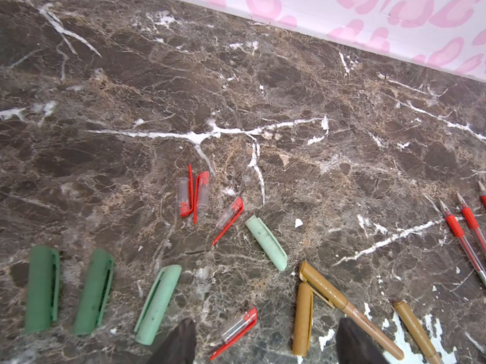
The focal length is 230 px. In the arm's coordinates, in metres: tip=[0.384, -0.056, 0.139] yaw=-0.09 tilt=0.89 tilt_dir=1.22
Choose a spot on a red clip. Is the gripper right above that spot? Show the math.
Red clip: at (234, 328)
Spot straight below the gripper: (223, 312)
Gap right in the image: about 0.010 m
Gap up in the image: about -0.011 m
Image right, in the arm's axes = (cos(yaw), sin(yaw)) = (cos(-0.09), sin(-0.09)) = (0.996, -0.090)
Image up, in the arm's axes = (-sin(yaw), cos(yaw)) = (0.090, 0.996)
Move = gap right * image right + gap up * image up = 0.010 * (0.996, -0.090) + (-0.011) * (0.090, 0.996) = (0.009, -0.012) m
Goal = tip + move = (0.384, -0.056) + (0.009, -0.012) = (0.393, -0.068) m
Distance to move = sqrt(0.009^2 + (-0.012)^2) = 0.015 m
Lined up (within 0.02 m)? 0.015 < 0.02, so yes
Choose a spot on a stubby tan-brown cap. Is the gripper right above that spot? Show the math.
Stubby tan-brown cap: at (303, 319)
Spot straight below the gripper: (223, 312)
Gap right in the image: about 0.074 m
Gap up in the image: about -0.006 m
Image right, in the arm's axes = (cos(yaw), sin(yaw)) = (cos(-0.09), sin(-0.09)) = (0.996, -0.090)
Image up, in the arm's axes = (-sin(yaw), cos(yaw)) = (0.090, 0.996)
Move = gap right * image right + gap up * image up = 0.074 * (0.996, -0.090) + (-0.006) * (0.090, 0.996) = (0.073, -0.013) m
Goal = tip + move = (0.384, -0.056) + (0.073, -0.013) = (0.457, -0.069) m
Distance to move = sqrt(0.073^2 + (-0.013)^2) = 0.074 m
Lined up (within 0.02 m)? 0.074 >= 0.02, so no
